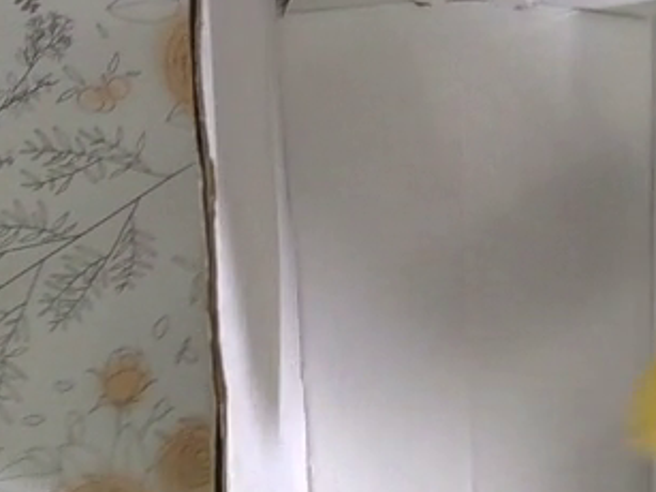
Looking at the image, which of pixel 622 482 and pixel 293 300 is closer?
pixel 293 300

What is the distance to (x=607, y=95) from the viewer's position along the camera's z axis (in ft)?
0.936

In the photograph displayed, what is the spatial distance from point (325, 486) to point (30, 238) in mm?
133

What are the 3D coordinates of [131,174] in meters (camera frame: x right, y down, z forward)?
(-0.070, -0.026, 0.293)

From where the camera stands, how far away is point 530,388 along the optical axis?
280mm

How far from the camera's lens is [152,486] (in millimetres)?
281

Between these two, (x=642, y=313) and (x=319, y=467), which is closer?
(x=319, y=467)

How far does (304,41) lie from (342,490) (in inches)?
5.63

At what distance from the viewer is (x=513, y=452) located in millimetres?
279

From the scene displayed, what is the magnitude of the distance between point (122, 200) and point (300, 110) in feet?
0.241

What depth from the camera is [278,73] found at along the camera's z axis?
0.261m

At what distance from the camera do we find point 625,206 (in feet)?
0.938

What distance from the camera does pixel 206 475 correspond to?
28.5cm

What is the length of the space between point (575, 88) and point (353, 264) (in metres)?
0.092

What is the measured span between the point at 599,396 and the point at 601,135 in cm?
8.5

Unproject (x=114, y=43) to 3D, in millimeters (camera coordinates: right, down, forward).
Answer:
(-77, -73, 297)

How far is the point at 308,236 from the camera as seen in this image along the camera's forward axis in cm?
26.5

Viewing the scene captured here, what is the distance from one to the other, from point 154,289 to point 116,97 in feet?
0.231

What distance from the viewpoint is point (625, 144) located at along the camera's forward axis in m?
0.286

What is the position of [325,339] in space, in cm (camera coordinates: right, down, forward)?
(-0.1, 3.0, 26.5)
